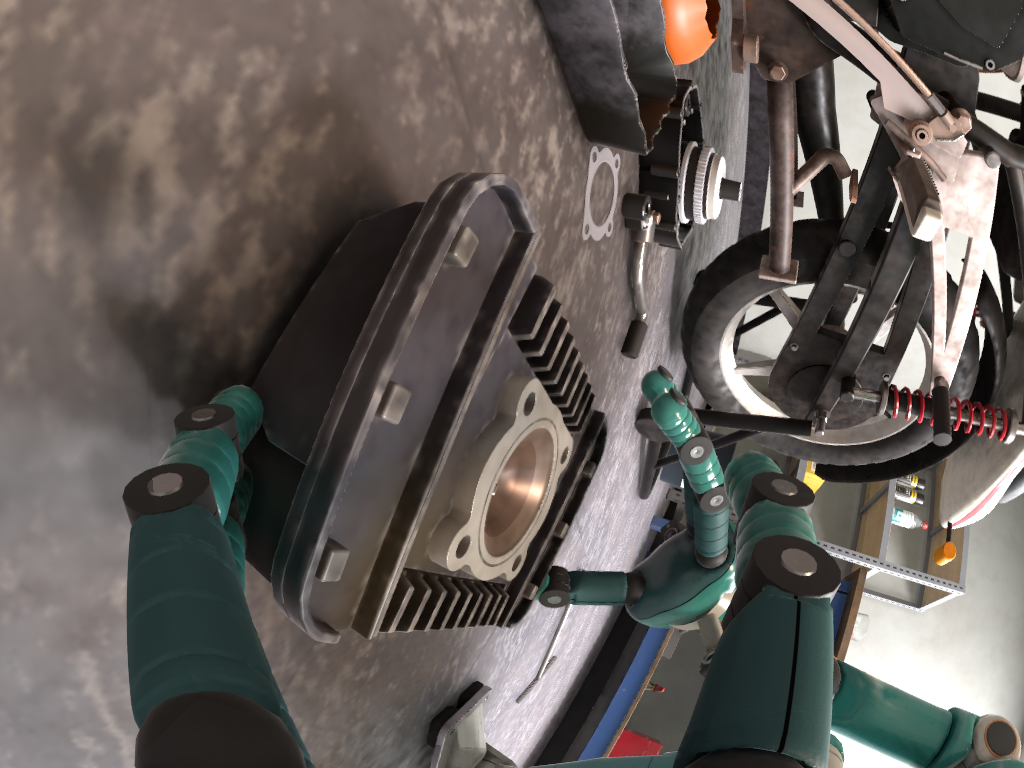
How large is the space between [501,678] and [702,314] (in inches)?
25.34

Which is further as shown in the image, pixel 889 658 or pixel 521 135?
pixel 889 658

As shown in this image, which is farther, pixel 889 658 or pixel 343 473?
pixel 889 658

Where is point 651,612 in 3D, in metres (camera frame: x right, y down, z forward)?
(0.085, 0.139, 0.251)

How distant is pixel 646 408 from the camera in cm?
75.3

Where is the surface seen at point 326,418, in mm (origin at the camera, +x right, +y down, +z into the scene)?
(-42, 8, 100)

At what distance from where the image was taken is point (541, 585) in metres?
0.257

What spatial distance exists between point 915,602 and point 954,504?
1.804 metres

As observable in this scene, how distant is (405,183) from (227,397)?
0.128 m

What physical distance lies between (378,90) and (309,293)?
9.4 cm

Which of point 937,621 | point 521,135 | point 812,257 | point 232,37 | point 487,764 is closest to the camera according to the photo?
point 232,37

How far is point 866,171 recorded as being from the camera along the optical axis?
1.220 ft

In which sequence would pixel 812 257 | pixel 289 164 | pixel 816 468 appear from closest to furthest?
pixel 289 164, pixel 812 257, pixel 816 468

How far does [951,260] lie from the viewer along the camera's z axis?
4.045 feet

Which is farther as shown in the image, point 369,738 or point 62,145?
point 369,738

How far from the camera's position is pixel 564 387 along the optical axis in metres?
0.201

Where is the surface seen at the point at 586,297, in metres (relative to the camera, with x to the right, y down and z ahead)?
(0.068, -0.079, 0.414)

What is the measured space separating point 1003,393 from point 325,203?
95.6 cm

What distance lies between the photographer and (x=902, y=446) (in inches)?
25.35

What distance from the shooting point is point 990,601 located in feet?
4.480

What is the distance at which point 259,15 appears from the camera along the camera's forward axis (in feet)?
0.336

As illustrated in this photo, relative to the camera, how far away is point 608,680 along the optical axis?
182.8 cm

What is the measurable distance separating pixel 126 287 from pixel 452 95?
167 mm
